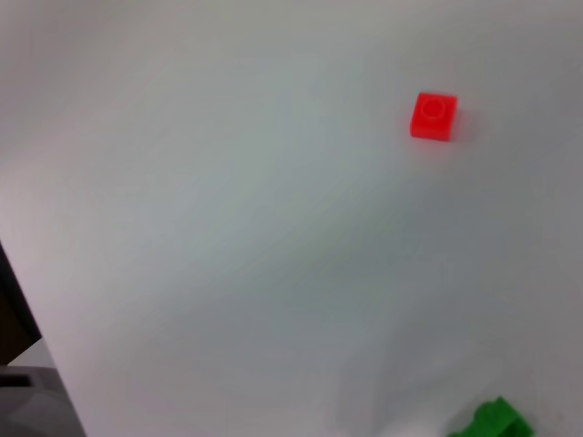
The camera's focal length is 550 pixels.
<question>Between the spot at (399, 17) and the green block at (492, 421), which is nearer the lens?</question>
<answer>The green block at (492, 421).</answer>
<question>Between the spot at (524, 49) and the spot at (563, 415), which is nearer the lens?</question>
<answer>The spot at (563, 415).</answer>
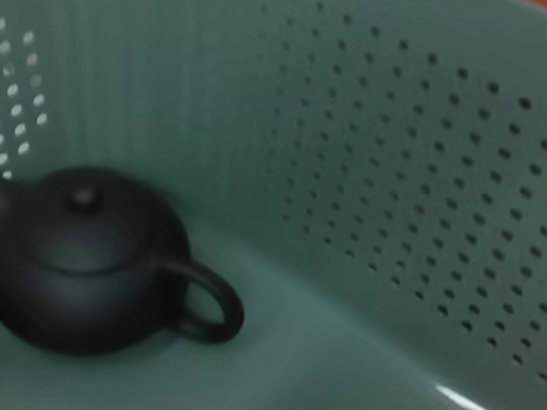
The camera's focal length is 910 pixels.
<question>Between the dark teapot at (89, 259) and the spot at (474, 132), which is nearer the lens?</question>
<answer>The spot at (474, 132).</answer>
<question>Between the spot at (439, 56) and the spot at (256, 174), which is nearer the lens?</question>
<answer>The spot at (439, 56).</answer>
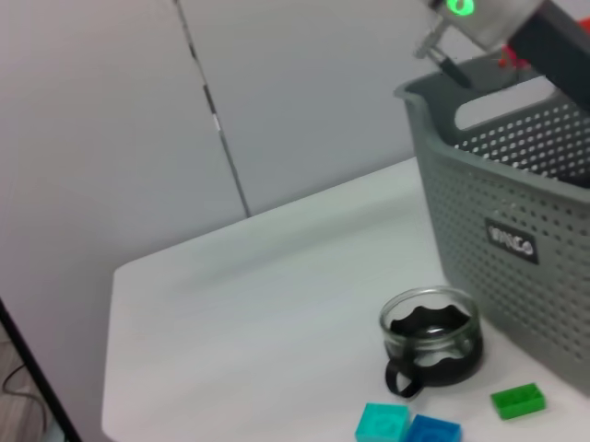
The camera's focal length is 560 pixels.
<question>Between the spot at (572, 408) and the spot at (88, 319), which is nearer the lens?</question>
<answer>The spot at (572, 408).</answer>
<question>Between the spot at (41, 37) and the spot at (504, 150), which is nearer the lens?</question>
<answer>The spot at (504, 150).</answer>
